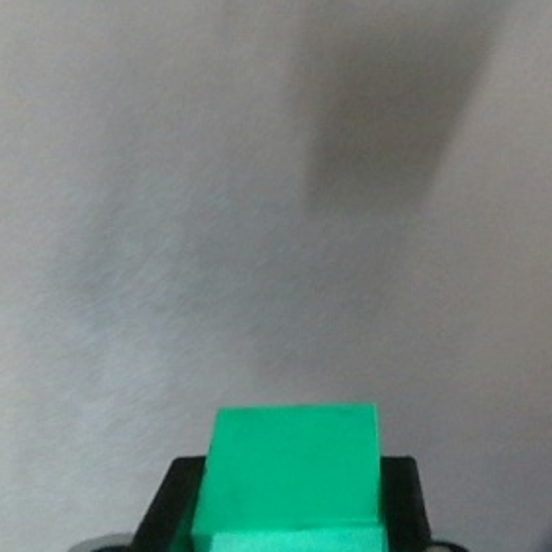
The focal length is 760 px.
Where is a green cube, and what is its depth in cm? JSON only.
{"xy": [290, 533], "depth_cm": 13.3}
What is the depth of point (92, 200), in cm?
22.3
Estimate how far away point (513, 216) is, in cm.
23.6
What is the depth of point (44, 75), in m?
0.21
